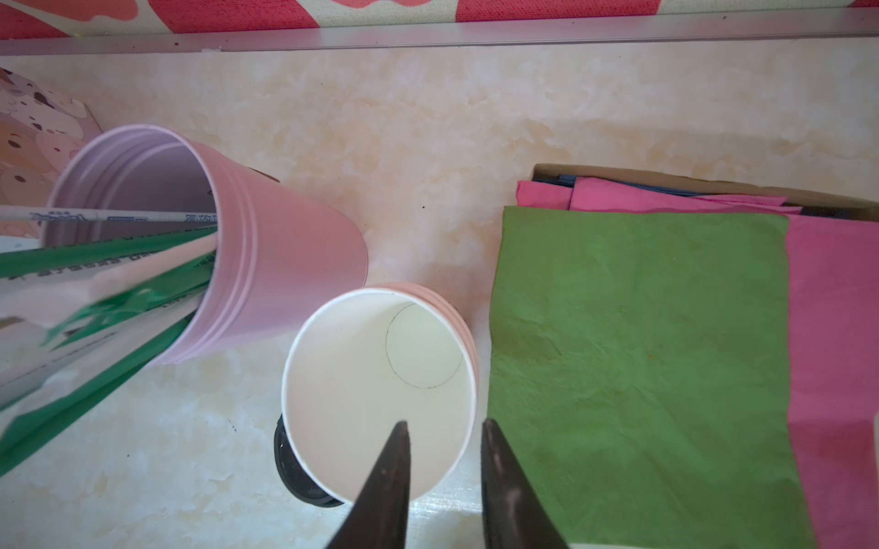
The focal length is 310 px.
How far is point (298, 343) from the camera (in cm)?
14.2
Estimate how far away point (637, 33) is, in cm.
28.2
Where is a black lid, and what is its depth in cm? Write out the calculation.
Position in the image: (300, 485)
Opposite edges: (274, 437), (322, 507)
Size in pixels = sqrt((322 - 274)**2 + (507 - 437)**2) = 85 px
Physical size ~ 6.6 cm
Distance from the camera = focal length * physical size / size in pixels = 310 * 6.6 / 85 = 24.1 cm
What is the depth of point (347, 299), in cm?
14.3
